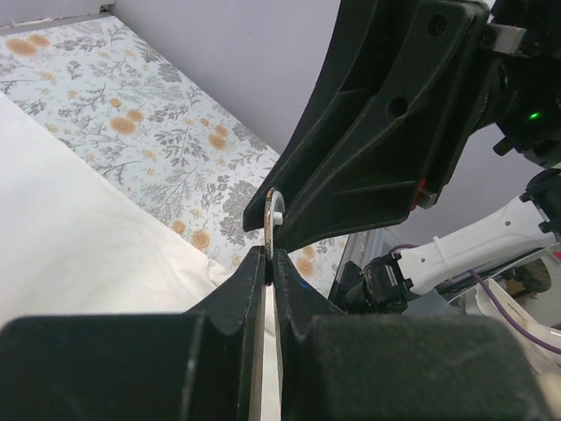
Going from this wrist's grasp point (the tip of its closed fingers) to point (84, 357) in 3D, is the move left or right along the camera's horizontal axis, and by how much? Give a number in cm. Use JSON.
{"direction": "left", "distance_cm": 1.6}

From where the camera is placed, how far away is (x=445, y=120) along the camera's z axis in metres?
0.154

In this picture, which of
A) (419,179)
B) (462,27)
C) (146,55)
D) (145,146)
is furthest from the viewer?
(146,55)

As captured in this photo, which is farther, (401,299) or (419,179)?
(401,299)

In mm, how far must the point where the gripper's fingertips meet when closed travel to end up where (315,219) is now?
26

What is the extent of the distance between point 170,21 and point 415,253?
0.691 metres

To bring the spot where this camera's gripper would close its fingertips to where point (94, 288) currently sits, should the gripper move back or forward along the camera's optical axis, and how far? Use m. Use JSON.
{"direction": "forward", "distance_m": 0.264}

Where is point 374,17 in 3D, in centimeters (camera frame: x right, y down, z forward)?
(4.4, -8.4, 14.7)

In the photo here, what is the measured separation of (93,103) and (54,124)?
8.6 cm

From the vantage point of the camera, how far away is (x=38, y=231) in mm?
414

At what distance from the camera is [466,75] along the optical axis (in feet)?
0.476

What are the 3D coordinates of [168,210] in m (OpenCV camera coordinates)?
(-0.164, -0.004, 0.538)

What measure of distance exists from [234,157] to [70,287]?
39.5cm

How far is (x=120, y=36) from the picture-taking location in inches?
28.18

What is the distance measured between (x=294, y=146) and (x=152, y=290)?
36.4 cm

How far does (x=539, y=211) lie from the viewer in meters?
0.426

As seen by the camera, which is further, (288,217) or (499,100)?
(499,100)

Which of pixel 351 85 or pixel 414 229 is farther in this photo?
pixel 414 229

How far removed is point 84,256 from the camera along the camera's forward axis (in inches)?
16.83

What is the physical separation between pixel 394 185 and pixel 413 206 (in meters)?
0.019

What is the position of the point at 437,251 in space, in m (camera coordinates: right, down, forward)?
(0.241, 0.055, 0.503)

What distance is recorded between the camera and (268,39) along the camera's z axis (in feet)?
2.276

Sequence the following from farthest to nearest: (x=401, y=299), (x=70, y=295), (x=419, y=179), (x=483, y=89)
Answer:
(x=401, y=299) → (x=70, y=295) → (x=419, y=179) → (x=483, y=89)

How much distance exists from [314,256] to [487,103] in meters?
0.512

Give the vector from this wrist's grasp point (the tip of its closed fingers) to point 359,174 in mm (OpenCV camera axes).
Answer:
(41, -36, 9)

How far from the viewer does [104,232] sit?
45.9cm

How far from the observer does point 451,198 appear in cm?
76.2
